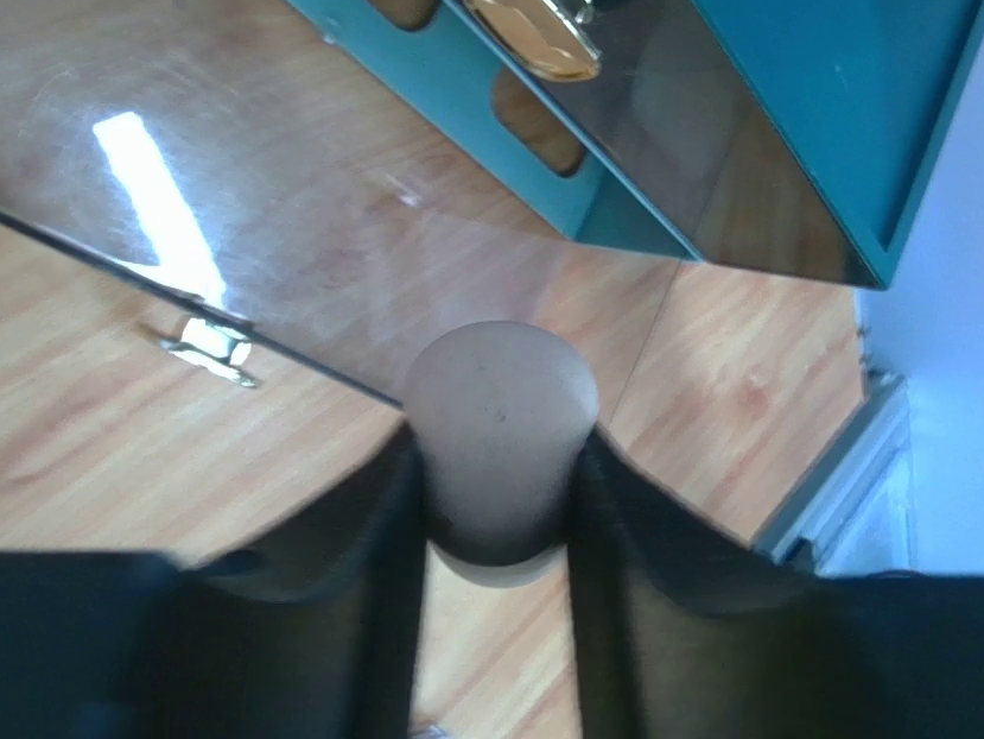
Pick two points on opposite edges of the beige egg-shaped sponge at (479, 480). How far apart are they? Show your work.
Actual span ≈ 4.2 cm
Opposite edges: (455, 572), (521, 324)
Span in the image = √((521 - 455)² + (572 - 324)²) = 257 px
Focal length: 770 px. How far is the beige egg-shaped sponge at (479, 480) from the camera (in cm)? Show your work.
Distance = focal length × actual span / span in the image = 770 × 4.2 / 257 = 12.6 cm
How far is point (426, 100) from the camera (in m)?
0.32
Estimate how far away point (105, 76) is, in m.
0.24
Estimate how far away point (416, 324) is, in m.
0.34
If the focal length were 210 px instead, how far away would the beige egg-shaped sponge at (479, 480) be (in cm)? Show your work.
Distance = focal length × actual span / span in the image = 210 × 4.2 / 257 = 3.4 cm
